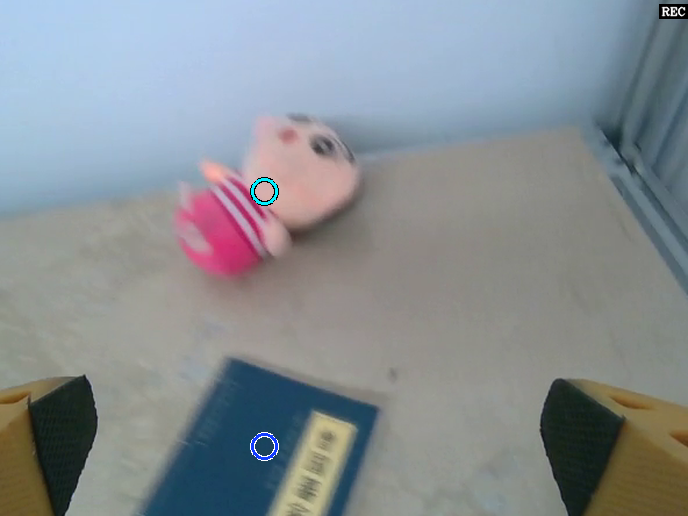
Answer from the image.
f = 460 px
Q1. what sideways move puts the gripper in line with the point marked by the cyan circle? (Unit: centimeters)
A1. left: 4.7 centimeters

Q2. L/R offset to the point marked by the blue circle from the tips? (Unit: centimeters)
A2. left: 3.6 centimeters

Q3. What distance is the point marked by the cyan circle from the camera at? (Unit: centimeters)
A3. around 39.6 centimeters

